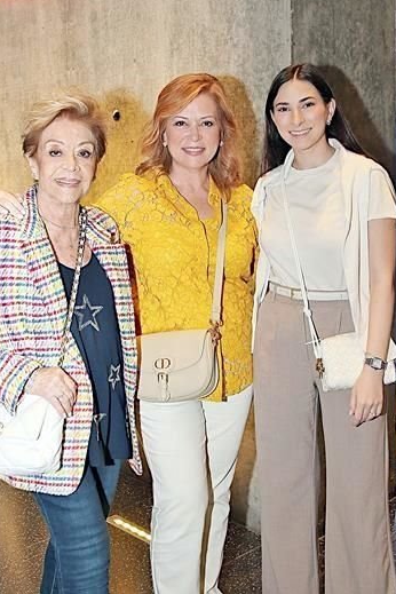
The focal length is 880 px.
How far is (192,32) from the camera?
3.24 meters

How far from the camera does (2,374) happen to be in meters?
1.85

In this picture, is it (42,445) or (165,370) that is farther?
(165,370)

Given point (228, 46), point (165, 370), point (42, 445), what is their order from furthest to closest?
point (228, 46) > point (165, 370) > point (42, 445)

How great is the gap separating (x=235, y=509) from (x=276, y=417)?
1105 millimetres

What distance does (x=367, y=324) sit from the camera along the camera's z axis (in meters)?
2.19

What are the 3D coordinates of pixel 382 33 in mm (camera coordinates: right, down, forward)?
(683, -973, 3214)

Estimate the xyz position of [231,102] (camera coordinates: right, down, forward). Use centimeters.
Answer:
(12, -70, 312)

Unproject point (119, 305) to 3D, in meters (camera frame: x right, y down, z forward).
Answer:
(-0.19, 0.02, 2.10)

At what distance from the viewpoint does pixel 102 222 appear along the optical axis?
6.98 feet

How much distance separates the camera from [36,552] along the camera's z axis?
3.14 m

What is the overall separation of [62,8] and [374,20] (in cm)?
147

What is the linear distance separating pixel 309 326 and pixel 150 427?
48 centimetres

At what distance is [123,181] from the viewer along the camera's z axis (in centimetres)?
234

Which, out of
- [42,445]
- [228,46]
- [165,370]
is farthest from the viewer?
[228,46]

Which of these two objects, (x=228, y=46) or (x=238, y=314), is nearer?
(x=238, y=314)

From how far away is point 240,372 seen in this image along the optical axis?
7.90ft

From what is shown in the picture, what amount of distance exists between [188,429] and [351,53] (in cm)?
157

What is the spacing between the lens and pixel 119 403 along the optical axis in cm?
211

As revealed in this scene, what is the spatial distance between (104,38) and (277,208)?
1726mm

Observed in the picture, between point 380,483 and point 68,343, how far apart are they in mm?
912

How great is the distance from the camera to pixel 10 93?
4.36 metres

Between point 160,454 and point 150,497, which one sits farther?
point 150,497
